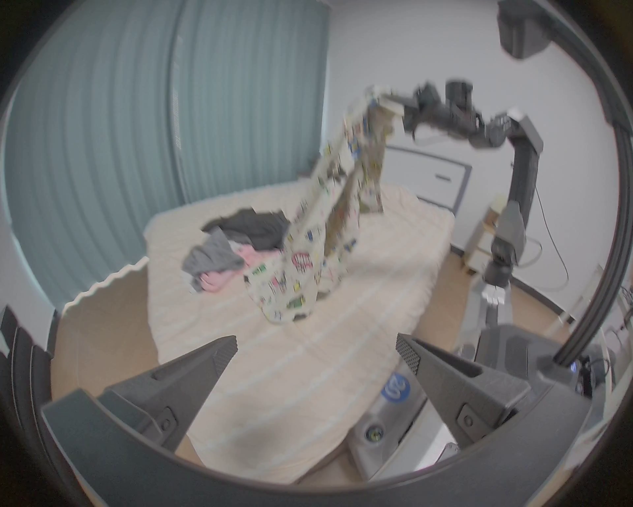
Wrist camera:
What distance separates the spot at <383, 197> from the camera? 126 cm.
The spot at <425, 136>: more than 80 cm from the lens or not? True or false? True.
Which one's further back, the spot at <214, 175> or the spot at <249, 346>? The spot at <214, 175>.
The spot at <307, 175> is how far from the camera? 197 cm.
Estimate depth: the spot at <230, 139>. 124 cm.
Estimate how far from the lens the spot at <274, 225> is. 59 cm.
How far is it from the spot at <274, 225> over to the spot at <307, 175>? 163 cm.
